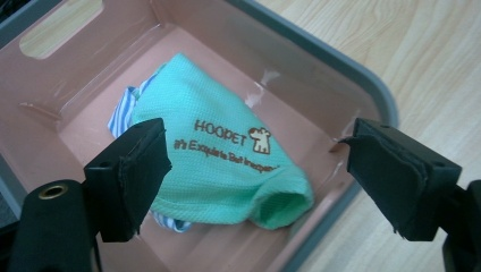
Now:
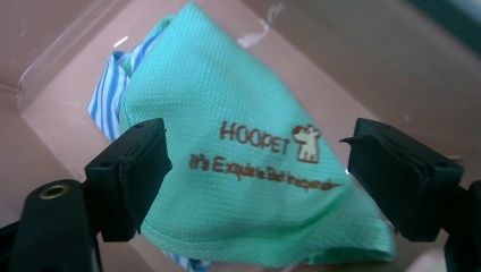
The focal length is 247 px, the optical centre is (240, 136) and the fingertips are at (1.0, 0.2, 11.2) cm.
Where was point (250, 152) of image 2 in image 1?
[215, 140]
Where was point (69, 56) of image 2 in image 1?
[97, 92]
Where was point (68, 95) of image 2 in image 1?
[93, 119]
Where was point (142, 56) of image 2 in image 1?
[147, 86]
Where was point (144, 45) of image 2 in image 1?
[148, 80]
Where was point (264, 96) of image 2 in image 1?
[228, 108]
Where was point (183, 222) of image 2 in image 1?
[168, 184]
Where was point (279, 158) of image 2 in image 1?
[238, 147]
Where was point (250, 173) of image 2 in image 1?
[215, 154]
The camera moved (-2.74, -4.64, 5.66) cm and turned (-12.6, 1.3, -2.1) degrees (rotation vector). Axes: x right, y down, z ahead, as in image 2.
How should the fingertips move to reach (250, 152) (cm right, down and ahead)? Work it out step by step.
In image 1: (215, 140)
Lens distortion: small
With the camera's turn undone = (215, 140) rotated by (12.6, -1.3, 2.1) degrees = (210, 84)
Disparity in y = 84 - 152 = -68 px
Pixels from centre = 84 - 136 = -52 px
Depth = (focal length * move down - pixels from centre * move ahead) / disparity = (247 * (-4.64) - (-52) * 5.66) / (-68) = (-1146.08 - (-294.32)) / (-68) = -851.76 / (-68) = 12.5 cm
Right of the camera = (x - centre x) * depth / focal length = (250 - 240) * 12.5 / 247 = 0.5 cm
Down from the camera = (y - centre y) * depth / focal length = (152 - 136) * 12.5 / 247 = 0.8 cm
Offset = (right, down, depth) - fingertips = (0.5, 0.8, 12.5) - (1.0, 0.2, 11.2) = (-0.5, 0.6, 1.3) cm
Would closing now pinch that exact spot? maybe
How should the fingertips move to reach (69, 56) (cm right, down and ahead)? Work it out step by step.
In image 1: (97, 92)
Lens distortion: small
With the camera's turn undone = (97, 92) rotated by (12.6, -1.3, 2.1) degrees = (82, 26)
Disparity in y = 26 - 56 = -30 px
Pixels from centre = 26 - 136 = -110 px
Depth = (focal length * move down - pixels from centre * move ahead) / disparity = (247 * (-4.64) - (-110) * 5.66) / (-30) = (-1146.08 - (-622.6)) / (-30) = -523.48 / (-30) = 17.4 cm
Right of the camera: about -12.2 cm
Down from the camera: about -5.7 cm
Offset = (right, down, depth) - fingertips = (-12.2, -5.7, 17.4) - (1.0, 0.2, 11.2) = (-13.2, -5.9, 6.2) cm
Would closing now pinch that exact spot? no
